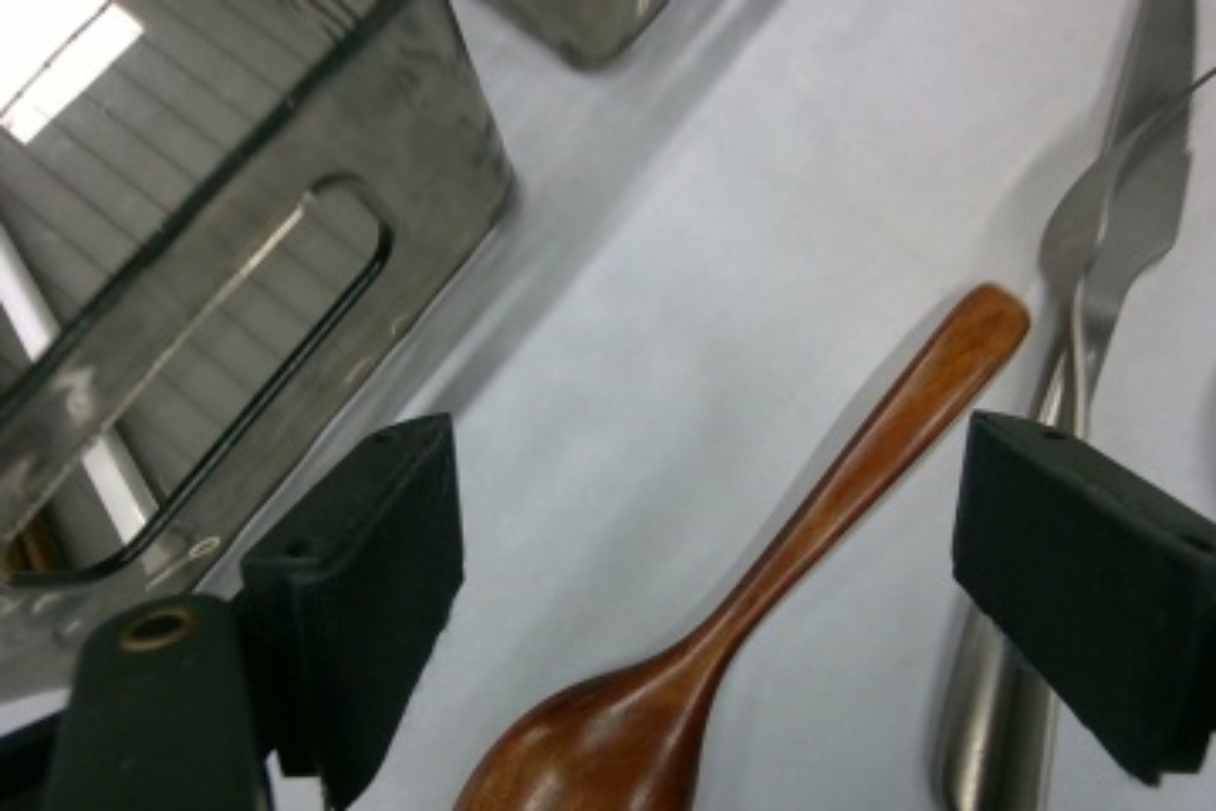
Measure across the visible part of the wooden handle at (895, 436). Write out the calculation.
Real size: about 10.2 cm
Edge pixels: (720, 647), (1012, 297)
Apparent size = sqrt((1012 - 720)^2 + (647 - 297)^2) = 456 px
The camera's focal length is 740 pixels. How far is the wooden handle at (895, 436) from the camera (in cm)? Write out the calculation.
Depth = focal length * real size / apparent size = 740 * 10.2 / 456 = 16.6 cm
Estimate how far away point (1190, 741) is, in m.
0.067
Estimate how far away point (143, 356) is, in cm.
10.8
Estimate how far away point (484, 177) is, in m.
0.157
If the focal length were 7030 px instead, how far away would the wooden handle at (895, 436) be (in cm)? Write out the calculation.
Depth = focal length * real size / apparent size = 7030 * 10.2 / 456 = 157.2 cm
